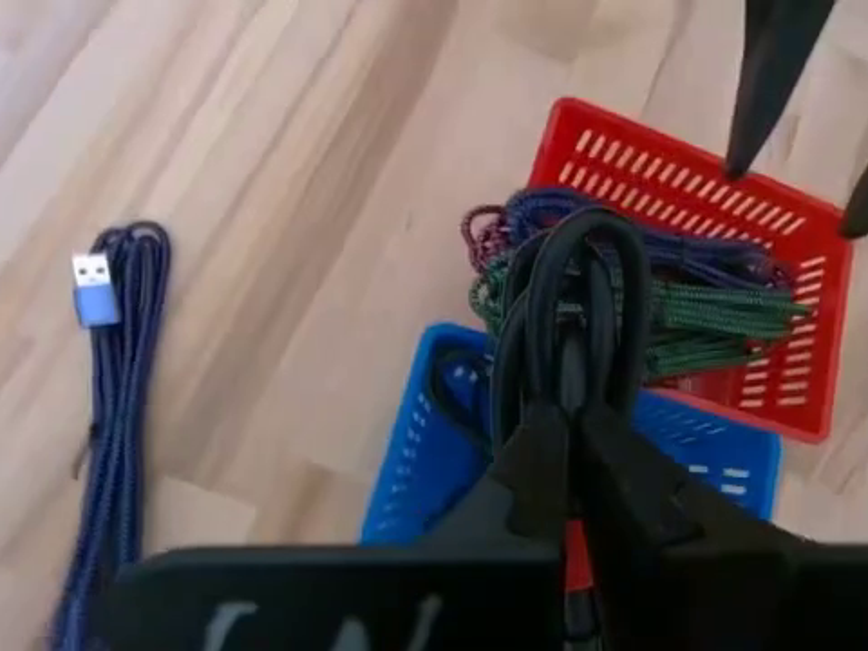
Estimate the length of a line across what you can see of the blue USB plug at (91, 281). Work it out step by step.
Physical size ≈ 3.0 cm
Edge pixels: (86, 255), (100, 326)
Size in pixels = √((100 - 86)² + (326 - 255)²) = 72 px
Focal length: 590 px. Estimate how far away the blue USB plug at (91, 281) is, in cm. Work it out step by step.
Distance from the camera = focal length × physical size / size in pixels = 590 × 3.0 / 72 = 24.6 cm
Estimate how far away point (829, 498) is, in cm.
30.6
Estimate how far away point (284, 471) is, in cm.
25.2
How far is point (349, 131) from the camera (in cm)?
28.8
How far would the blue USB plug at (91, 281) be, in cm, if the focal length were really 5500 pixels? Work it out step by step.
Distance from the camera = focal length × physical size / size in pixels = 5500 × 3.0 / 72 = 229.2 cm
